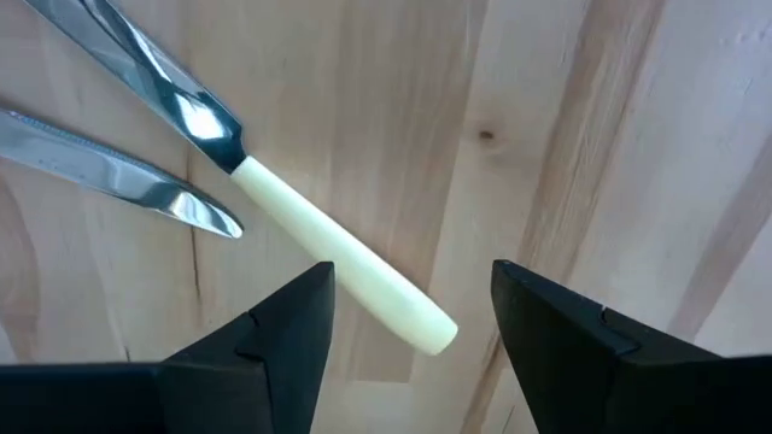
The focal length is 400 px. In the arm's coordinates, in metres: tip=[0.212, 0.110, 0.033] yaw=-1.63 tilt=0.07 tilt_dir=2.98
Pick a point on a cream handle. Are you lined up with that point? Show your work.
Cream handle: pixel (379, 287)
Where the gripper would land: (413, 216)
Gap right in the image ≈ -0.013 m
Gap up in the image ≈ -0.025 m
Image right, in the arm's axes = (cos(yaw), sin(yaw)) = (cos(-1.63), sin(-1.63)) = (-0.059, -0.998)
Image up, in the arm's axes = (-sin(yaw), cos(yaw)) = (0.998, -0.059)
Move = gap right * image right + gap up * image up = -0.013 * (-0.059, -0.998) + (-0.025) * (0.998, -0.059) = (-0.024, 0.014) m
New position = tip + move = (0.212, 0.110) + (-0.024, 0.014) = (0.188, 0.124) m
Length of the move = sqrt((-0.024)^2 + 0.014^2) = 0.028 m
Lined up (within 0.02 m)? 0.028 >= 0.02, so no
